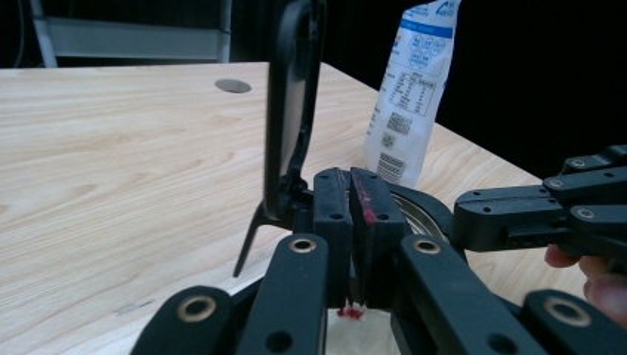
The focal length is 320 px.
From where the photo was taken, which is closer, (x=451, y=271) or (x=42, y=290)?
(x=451, y=271)

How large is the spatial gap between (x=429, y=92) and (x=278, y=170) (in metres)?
0.202

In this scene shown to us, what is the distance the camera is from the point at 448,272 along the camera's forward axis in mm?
61

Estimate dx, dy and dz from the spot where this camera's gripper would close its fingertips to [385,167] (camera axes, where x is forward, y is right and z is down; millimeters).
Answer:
(178, 55, -17)

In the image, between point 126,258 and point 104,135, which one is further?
point 104,135

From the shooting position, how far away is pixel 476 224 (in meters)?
0.133

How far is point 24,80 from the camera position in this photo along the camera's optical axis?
338 millimetres

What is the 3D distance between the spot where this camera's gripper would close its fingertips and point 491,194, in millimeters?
75

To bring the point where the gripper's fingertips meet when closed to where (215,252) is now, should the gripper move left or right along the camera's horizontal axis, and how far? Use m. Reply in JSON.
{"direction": "left", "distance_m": 0.076}

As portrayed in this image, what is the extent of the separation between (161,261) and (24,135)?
0.607 feet

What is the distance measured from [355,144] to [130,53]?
4.761 ft

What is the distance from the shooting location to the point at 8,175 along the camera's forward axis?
230 millimetres

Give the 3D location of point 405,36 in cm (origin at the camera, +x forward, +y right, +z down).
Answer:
(26.6, 7.7, -11.8)

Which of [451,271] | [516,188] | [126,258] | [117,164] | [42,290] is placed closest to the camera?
[451,271]

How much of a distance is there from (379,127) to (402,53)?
6.5 centimetres

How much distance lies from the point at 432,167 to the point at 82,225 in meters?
0.345

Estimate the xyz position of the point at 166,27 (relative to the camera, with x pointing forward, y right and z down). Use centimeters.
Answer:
(147.0, -68.1, -69.5)

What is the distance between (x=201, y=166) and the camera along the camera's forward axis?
0.289 meters

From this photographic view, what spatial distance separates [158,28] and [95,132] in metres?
1.392

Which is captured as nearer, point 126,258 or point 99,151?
point 126,258

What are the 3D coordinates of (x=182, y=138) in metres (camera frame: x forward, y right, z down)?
(0.317, -0.130, -0.039)

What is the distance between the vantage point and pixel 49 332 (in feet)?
0.514

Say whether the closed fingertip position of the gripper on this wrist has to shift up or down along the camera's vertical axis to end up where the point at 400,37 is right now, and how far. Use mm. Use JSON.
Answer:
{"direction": "up", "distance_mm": 128}

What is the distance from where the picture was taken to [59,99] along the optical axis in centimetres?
32.4

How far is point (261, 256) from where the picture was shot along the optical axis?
0.729 ft

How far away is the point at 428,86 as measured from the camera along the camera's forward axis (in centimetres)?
25.0

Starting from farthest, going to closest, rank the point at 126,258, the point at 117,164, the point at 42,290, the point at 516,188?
the point at 117,164 > the point at 126,258 > the point at 42,290 > the point at 516,188
